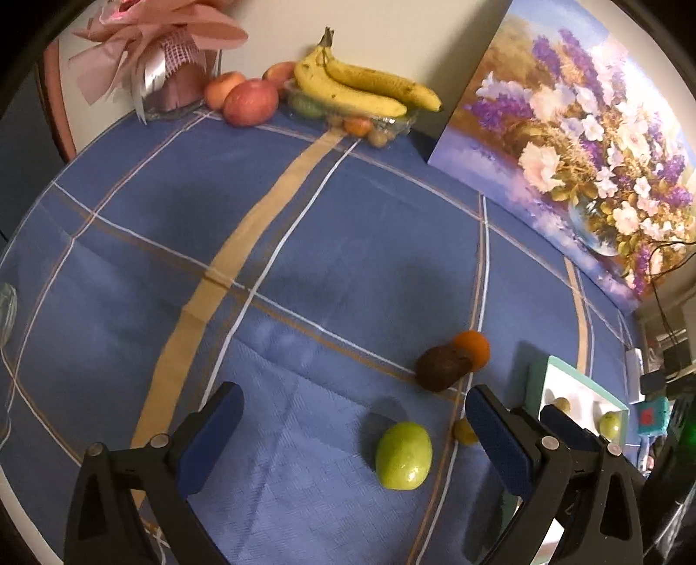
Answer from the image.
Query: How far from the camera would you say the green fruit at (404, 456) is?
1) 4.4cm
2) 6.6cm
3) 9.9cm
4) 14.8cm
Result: 4
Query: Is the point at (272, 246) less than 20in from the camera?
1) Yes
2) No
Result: 1
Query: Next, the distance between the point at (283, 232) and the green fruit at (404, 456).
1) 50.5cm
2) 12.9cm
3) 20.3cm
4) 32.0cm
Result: 3
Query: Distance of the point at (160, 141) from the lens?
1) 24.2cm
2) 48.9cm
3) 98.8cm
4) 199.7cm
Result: 1
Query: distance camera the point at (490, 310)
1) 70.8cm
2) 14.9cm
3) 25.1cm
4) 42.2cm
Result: 3
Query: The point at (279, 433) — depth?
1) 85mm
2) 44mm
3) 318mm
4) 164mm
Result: 4
